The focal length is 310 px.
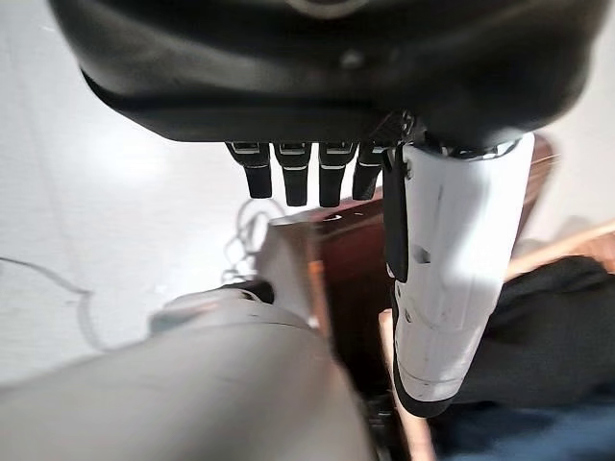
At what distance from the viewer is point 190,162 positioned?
612 millimetres

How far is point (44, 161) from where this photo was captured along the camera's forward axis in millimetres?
572

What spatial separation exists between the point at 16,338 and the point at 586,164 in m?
1.179

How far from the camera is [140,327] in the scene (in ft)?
1.826

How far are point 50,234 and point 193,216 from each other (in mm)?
245

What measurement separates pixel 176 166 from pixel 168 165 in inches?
0.55

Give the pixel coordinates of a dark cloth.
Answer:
[538, 327]

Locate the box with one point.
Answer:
(351,279)

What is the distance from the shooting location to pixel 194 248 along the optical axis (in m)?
0.590

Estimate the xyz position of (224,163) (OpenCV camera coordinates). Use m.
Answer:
(-0.182, -0.124, 0.621)

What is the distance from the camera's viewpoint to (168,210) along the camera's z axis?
0.593 metres

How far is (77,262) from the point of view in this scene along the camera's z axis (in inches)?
21.95

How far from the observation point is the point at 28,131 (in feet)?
1.888

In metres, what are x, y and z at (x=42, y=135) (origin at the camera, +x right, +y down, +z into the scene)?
(-0.506, -0.167, 0.578)

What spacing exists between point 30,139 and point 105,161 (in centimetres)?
13.6

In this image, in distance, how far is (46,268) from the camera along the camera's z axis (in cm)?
54.9
